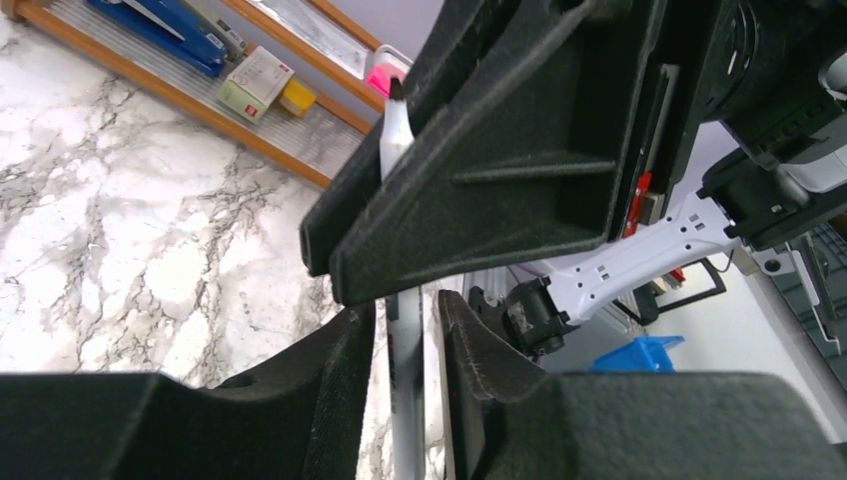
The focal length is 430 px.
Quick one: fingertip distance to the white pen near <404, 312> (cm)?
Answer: 3 centimeters from the fingertips.
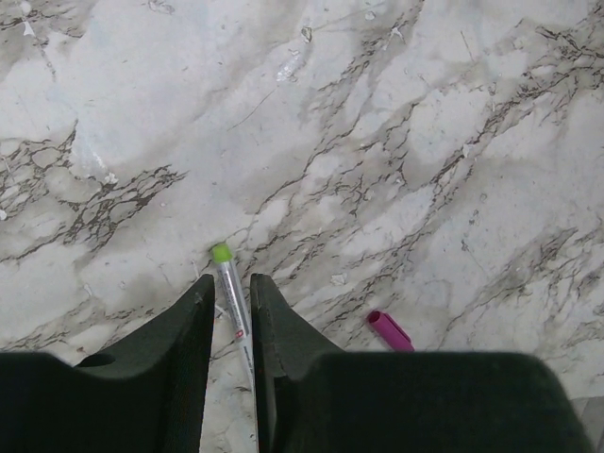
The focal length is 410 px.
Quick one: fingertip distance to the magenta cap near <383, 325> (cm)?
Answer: 16 centimeters from the fingertips.
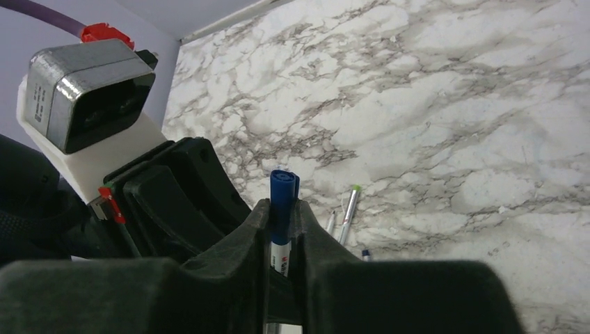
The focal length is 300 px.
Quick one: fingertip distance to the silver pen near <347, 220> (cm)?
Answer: 29 centimeters from the fingertips.
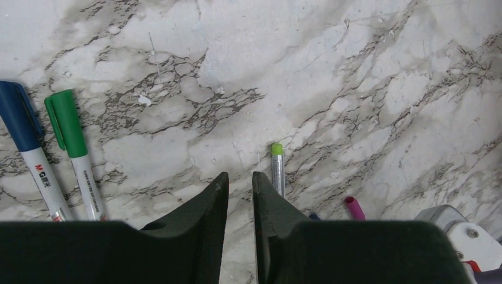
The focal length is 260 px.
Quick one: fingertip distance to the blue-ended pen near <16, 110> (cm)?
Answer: 13 centimeters from the fingertips.
